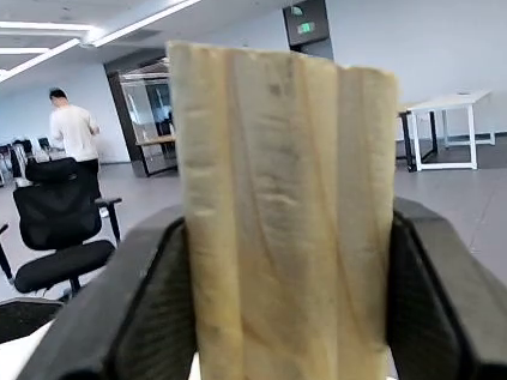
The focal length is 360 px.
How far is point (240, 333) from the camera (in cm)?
7.5
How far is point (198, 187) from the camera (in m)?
0.072
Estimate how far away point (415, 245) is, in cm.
7.0
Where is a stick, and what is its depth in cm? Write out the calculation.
Position in the image: (285, 134)
Edges: (189, 232), (388, 232)
Size in pixels = 388 - 189 = 199 px
Real size: about 4.1 cm
Depth = focal length * real size / size in pixels = 360 * 4.1 / 199 = 7.4 cm
